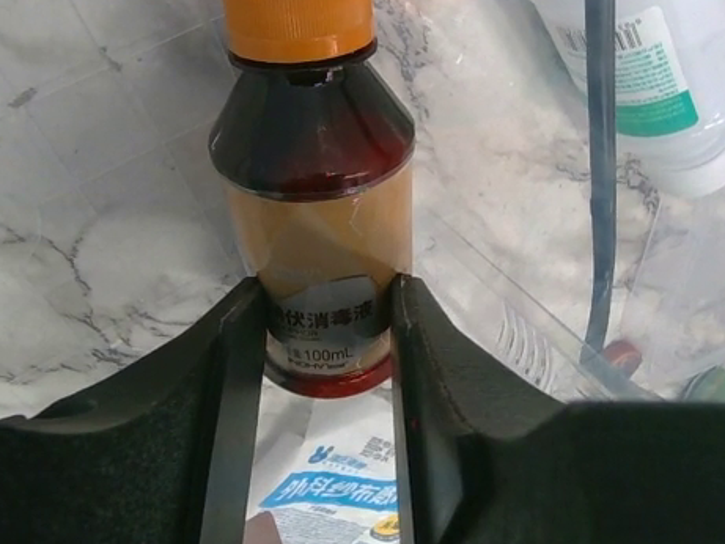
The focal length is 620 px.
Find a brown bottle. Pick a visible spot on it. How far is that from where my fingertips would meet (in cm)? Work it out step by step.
Where the fingertips would meet: pixel (328, 291), depth ~ 14.9 cm
Brown bottle: pixel (312, 142), depth ~ 11.3 cm
Ahead = object depth - fingertip depth = 11.3 - 14.9 = -3.6 cm
Right of the fingertips ~ -0.1 cm
Down from the fingertips ~ -3.2 cm
Total distance = sqrt(ahead**2 + right**2 + down**2) = sqrt((-3.6)**2 + (-0.1)**2 + (-3.2)**2) = 4.8 cm
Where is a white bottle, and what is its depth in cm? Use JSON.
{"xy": [683, 65], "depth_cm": 15.0}
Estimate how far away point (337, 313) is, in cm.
13.4
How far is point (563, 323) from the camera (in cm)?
26.4
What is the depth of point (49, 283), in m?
0.152
